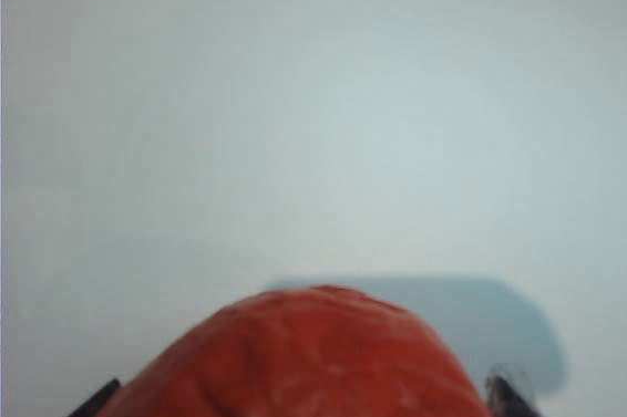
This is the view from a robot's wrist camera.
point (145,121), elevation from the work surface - 0.0 in.
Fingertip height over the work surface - 1.4 in.
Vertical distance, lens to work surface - 5.4 in.
